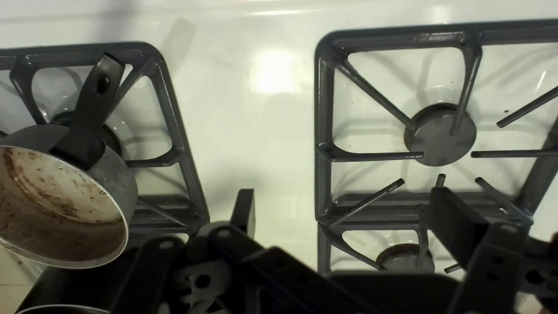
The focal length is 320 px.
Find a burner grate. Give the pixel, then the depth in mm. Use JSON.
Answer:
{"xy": [368, 210], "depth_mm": 405}

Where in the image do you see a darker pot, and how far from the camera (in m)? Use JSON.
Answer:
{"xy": [71, 285], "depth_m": 0.373}

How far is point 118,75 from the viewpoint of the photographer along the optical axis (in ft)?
0.782

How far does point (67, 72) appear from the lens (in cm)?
34.9

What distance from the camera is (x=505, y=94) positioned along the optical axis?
12.66 inches

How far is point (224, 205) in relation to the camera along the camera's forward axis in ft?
1.380

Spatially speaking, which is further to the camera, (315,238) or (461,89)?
(315,238)

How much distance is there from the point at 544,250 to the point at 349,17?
0.224 m

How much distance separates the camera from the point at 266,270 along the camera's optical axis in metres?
0.088

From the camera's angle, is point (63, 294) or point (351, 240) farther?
point (351, 240)

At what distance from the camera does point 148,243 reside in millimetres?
109

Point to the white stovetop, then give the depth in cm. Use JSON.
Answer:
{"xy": [271, 144], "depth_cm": 36.2}

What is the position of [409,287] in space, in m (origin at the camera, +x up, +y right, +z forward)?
(-0.036, 0.036, 0.090)

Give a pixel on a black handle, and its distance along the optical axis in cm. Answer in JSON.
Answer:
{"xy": [91, 109], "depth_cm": 25.5}

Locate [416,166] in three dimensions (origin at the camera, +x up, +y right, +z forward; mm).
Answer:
(-12, 164, 385)

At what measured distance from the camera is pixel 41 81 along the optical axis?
14.06 inches

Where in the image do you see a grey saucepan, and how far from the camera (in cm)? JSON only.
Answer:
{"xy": [120, 180], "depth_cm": 32.7}

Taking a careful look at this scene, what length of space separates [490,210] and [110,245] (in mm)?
449

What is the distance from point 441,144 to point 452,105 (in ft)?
0.136

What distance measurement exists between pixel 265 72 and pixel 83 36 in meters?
0.167

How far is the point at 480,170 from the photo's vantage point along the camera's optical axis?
0.384 meters

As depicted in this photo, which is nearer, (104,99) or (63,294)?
(104,99)
